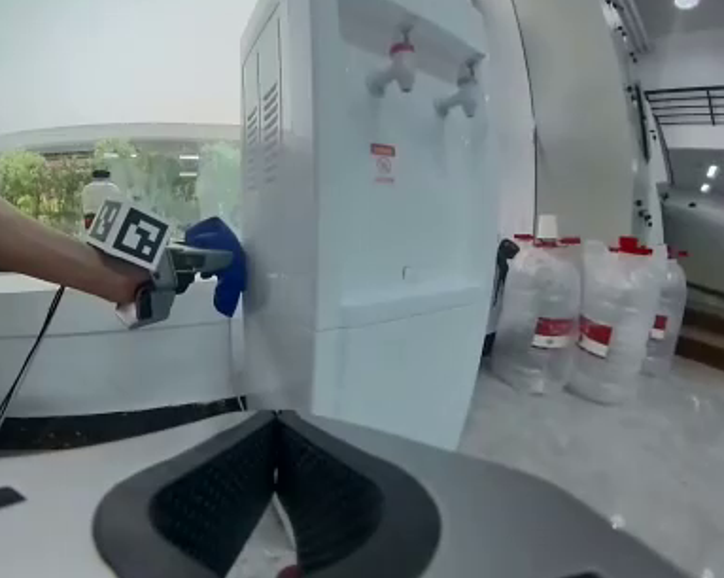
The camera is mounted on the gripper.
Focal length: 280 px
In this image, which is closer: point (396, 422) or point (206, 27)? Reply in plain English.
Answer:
The nearer one is point (396, 422).
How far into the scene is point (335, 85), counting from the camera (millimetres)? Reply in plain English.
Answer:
Close to 216 millimeters.
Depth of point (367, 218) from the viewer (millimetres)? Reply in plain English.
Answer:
I'd say 292 millimeters.
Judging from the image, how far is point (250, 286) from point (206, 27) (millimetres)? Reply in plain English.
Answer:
About 921 millimeters, straight-line.
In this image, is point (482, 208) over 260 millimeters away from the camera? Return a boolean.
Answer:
true
